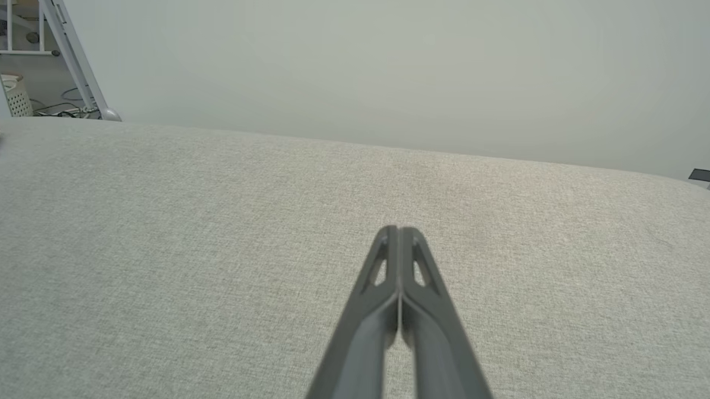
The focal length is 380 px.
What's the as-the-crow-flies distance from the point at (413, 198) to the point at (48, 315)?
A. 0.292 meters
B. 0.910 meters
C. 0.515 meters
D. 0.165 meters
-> A. 0.292 meters
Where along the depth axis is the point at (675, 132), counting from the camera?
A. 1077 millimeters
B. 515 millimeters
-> B. 515 millimeters
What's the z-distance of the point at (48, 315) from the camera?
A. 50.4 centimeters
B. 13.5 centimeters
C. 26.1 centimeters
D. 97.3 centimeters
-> C. 26.1 centimeters
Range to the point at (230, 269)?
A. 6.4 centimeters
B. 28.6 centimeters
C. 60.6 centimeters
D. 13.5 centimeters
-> B. 28.6 centimeters
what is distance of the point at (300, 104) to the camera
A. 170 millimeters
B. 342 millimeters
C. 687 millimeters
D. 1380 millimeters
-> C. 687 millimeters
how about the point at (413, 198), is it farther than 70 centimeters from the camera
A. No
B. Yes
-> A. No
